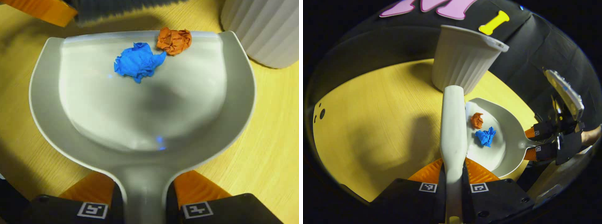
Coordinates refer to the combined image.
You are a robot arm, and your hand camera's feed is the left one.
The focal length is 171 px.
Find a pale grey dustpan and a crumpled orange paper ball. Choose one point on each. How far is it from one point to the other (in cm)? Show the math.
Pale grey dustpan: pixel (143, 104), depth ≈ 17.1 cm
Crumpled orange paper ball: pixel (174, 40), depth ≈ 17.5 cm
Gap in the image plane ≈ 8.3 cm
Depth gap = 17.5 - 17.1 = 0.4 cm
Straight-line distance = √(gap in the image plane² + depth gap²) = √(8.3² + 0.4²) = 8.3 cm
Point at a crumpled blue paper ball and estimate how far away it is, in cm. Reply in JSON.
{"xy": [138, 61], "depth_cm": 17.4}
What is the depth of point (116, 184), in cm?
9.9
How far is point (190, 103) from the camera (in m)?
0.168
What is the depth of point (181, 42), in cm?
17.5
